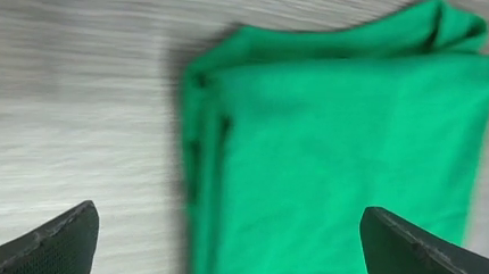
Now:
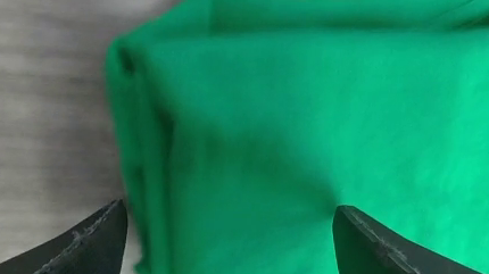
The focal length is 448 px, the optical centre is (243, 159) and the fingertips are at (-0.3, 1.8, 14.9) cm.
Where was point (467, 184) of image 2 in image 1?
[396, 159]
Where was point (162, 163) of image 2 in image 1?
[216, 146]
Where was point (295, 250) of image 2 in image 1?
[286, 197]
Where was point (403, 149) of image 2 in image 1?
[357, 135]
